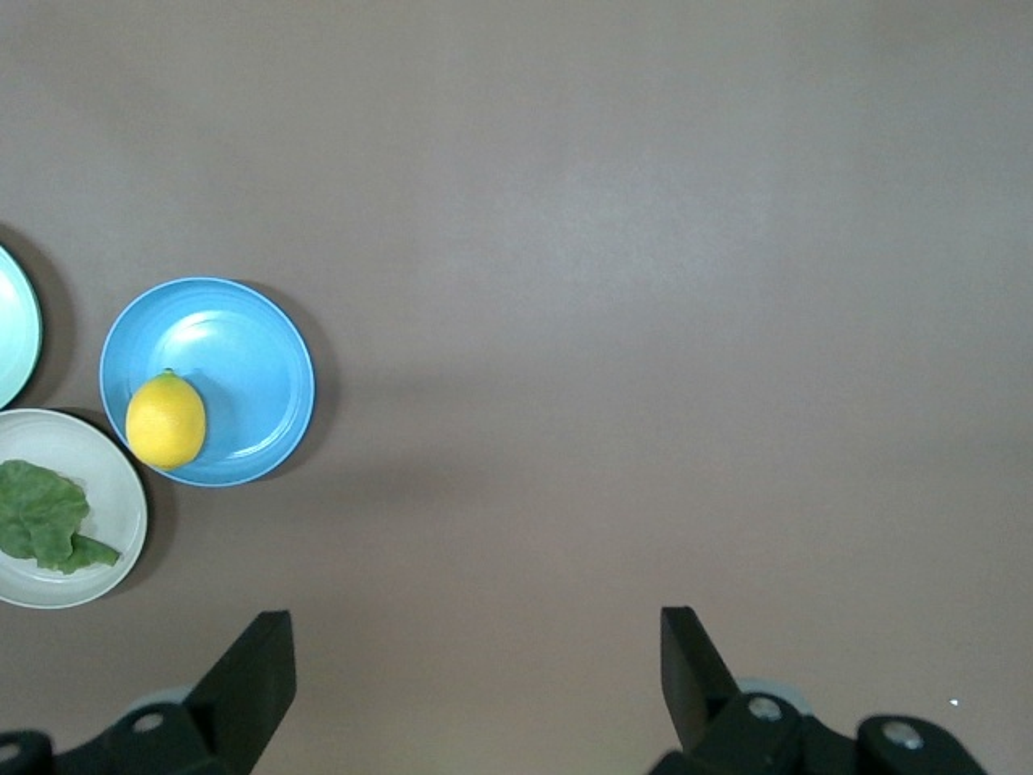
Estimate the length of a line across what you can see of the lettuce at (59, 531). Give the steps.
Physical size ~ 9.6 cm
Edges: (59, 473), (59, 570)
Size in the image = 570 - 473 = 97 px
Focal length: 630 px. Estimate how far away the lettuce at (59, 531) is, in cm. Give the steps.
Depth = focal length * physical size / size in the image = 630 * 9.6 / 97 = 62.4 cm
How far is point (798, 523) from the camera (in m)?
0.644
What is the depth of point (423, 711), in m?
0.665
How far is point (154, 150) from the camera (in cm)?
58.3
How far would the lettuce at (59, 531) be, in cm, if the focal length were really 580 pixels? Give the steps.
Depth = focal length * physical size / size in the image = 580 * 9.6 / 97 = 57.4 cm
